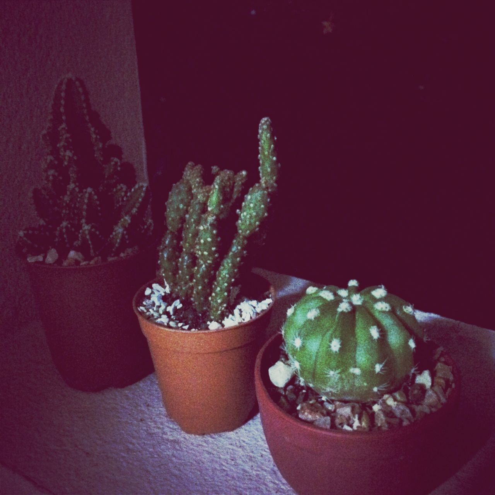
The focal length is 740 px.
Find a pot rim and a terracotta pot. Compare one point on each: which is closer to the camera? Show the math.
Pot rim: at (355, 434), depth ~ 27.0 cm
Terracotta pot: at (207, 369), depth ~ 32.9 cm
Compare the depths: 27.0 < 32.9
Closer: pot rim
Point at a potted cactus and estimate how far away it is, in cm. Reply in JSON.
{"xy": [210, 296], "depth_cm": 33.8}
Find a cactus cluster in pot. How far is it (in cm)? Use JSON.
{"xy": [215, 233], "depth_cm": 31.3}
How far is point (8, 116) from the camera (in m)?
0.395
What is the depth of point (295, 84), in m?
0.424
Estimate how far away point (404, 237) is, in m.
0.428
